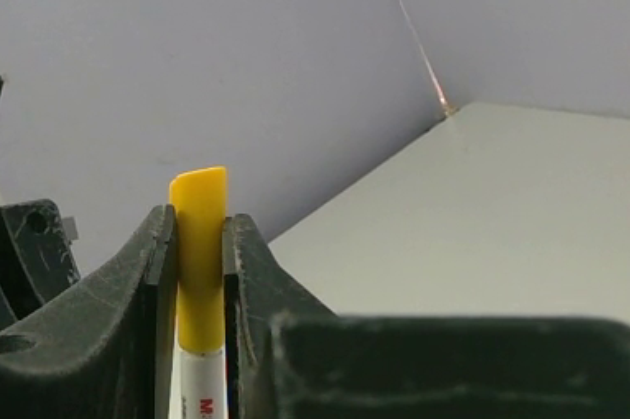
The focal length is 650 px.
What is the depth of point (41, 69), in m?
0.723
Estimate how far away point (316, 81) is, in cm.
85.5
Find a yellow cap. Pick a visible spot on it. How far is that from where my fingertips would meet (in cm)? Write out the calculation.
Where the fingertips would meet: pixel (217, 219), depth ~ 14.9 cm
Yellow cap: pixel (198, 191), depth ~ 14.6 cm
Ahead = object depth - fingertip depth = 14.6 - 14.9 = -0.3 cm
Right of the fingertips ~ -0.4 cm
Down from the fingertips ~ -0.7 cm
Straight-line distance = sqrt(ahead**2 + right**2 + down**2) = sqrt((-0.3)**2 + (-0.4)**2 + (-0.7)**2) = 0.9 cm
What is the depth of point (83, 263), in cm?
77.7
